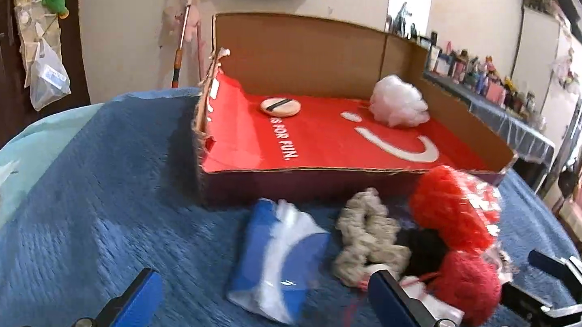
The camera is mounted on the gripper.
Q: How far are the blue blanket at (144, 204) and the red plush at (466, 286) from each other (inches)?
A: Close to 9.1in.
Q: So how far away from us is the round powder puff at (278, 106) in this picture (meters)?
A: I'd estimate 0.312m.
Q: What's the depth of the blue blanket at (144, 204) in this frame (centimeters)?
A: 17.9cm from the camera.
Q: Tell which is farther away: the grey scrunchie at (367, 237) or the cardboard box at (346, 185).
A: The cardboard box is deeper.
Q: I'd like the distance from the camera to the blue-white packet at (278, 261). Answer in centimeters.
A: About 14.0cm.
